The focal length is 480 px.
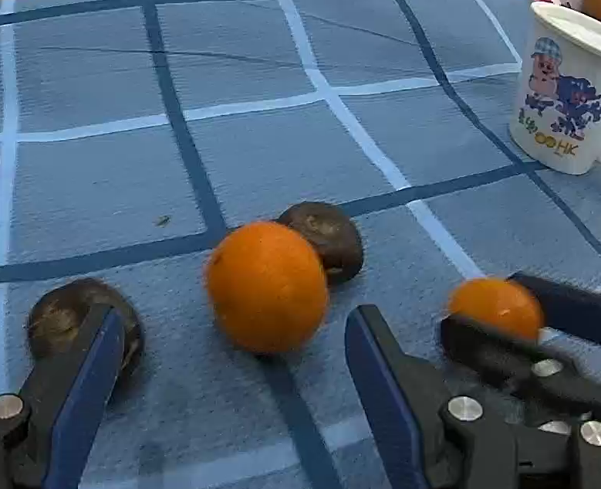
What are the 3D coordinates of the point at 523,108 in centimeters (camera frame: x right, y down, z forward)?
(16.1, -9.0, 30.0)

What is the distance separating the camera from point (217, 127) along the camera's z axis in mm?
277

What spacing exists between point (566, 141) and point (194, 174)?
0.799 feet

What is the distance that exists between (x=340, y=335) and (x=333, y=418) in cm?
3.6

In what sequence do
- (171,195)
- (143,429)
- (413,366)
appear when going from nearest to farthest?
1. (413,366)
2. (143,429)
3. (171,195)

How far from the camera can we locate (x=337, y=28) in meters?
0.335

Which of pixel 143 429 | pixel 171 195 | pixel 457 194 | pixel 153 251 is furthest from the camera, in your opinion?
pixel 457 194

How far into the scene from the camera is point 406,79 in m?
0.339

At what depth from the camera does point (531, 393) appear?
0.379 feet

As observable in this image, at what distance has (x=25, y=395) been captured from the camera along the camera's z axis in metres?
0.078

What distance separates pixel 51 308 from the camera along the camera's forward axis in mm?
147

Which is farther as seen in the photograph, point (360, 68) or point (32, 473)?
point (360, 68)

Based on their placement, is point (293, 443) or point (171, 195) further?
point (171, 195)

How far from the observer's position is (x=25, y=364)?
154mm

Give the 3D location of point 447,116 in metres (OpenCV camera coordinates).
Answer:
(0.108, -0.088, 0.321)

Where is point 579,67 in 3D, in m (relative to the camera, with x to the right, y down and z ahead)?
(0.178, -0.102, 0.244)

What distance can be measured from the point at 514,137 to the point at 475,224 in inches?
4.56

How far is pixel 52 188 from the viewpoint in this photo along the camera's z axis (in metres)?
0.221

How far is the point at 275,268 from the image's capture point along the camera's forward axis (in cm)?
15.5

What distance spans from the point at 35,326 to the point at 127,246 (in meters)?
0.068

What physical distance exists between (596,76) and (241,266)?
0.814ft

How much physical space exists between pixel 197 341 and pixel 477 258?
0.456 ft
